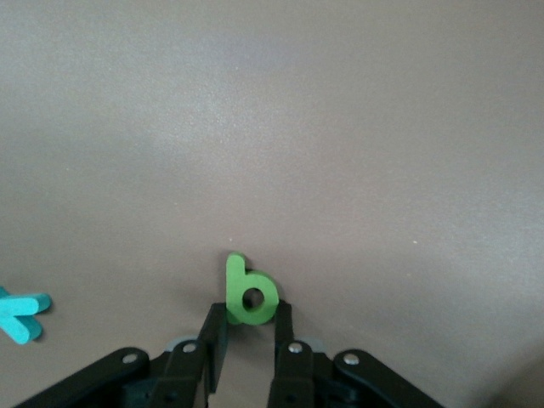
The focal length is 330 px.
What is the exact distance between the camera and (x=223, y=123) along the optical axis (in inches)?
6.28

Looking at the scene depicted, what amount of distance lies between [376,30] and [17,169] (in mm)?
191

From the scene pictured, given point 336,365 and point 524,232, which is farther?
point 524,232

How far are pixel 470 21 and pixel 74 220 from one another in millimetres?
215

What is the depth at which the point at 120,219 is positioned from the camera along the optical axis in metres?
0.163

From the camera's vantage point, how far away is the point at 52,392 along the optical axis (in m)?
0.096

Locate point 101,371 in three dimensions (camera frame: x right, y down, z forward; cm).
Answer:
(-5.5, 5.3, 10.4)

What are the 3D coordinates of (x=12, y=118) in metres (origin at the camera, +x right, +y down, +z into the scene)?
(-0.133, -0.044, 0.165)

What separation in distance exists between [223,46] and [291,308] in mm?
129

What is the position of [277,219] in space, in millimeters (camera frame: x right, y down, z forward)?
(2, 7, 159)

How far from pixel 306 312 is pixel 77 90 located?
158mm

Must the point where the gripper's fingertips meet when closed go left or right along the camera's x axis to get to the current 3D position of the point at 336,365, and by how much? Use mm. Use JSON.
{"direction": "right", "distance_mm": 31}

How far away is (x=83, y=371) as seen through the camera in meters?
0.104

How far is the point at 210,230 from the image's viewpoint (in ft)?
0.527

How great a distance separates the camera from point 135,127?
16.2 cm

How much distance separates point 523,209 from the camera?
153 millimetres

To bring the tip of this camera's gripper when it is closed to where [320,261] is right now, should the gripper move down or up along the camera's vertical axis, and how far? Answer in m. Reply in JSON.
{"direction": "up", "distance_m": 0.033}

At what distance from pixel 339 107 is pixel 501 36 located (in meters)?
0.081

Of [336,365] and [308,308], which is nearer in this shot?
[336,365]

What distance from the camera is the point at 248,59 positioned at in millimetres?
158

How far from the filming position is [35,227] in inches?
6.53

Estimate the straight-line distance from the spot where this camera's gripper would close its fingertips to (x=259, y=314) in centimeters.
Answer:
1.6

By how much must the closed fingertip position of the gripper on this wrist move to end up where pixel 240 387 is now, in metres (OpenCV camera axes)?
(-0.006, 0.030, -0.003)

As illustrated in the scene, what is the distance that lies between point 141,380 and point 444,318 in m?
0.134

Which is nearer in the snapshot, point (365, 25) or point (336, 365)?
point (336, 365)
